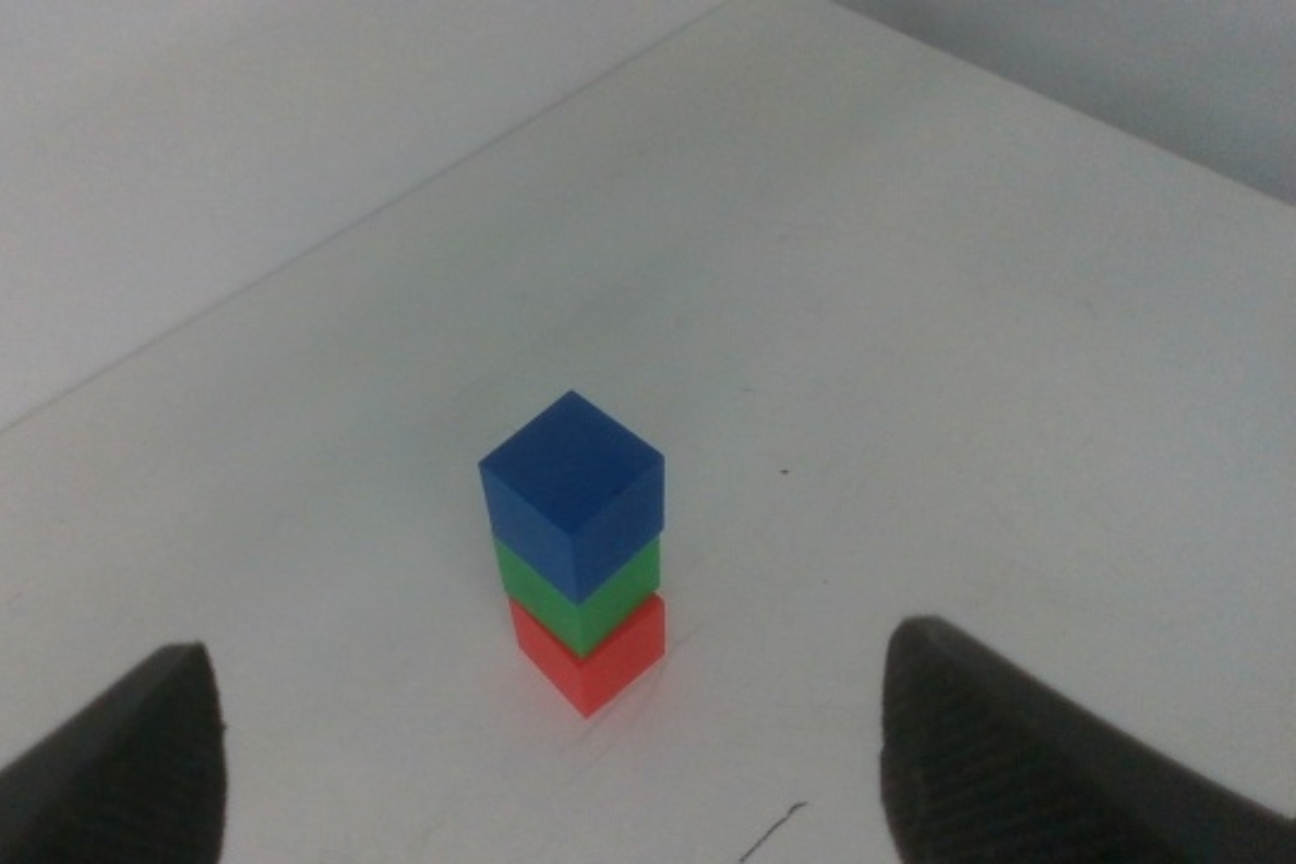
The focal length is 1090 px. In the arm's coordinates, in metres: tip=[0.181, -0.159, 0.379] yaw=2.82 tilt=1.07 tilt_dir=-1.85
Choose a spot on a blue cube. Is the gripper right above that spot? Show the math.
Blue cube: pixel (572, 478)
Spot straight below the gripper: below the picture
Offset right in the picture ≈ -0.005 m
Offset up in the picture ≈ 0.196 m
Picture right, in the arm's axes = (cos(yaw), sin(yaw)) = (cos(2.82), sin(2.82)) = (-0.949, 0.316)
Picture up, in the arm's axes = (-sin(yaw), cos(yaw)) = (-0.316, -0.949)
Move = offset right * picture right + offset up * picture up = -0.005 * (-0.949, 0.316) + 0.196 * (-0.316, -0.949) = (-0.057, -0.188) m
Goal = tip + move = (0.181, -0.159) + (-0.057, -0.188) = (0.124, -0.347) m
Length of the move = sqrt((-0.057)^2 + (-0.188)^2) = 0.196 m
Lined up (within 0.02 m)? 0.196 >= 0.02, so no
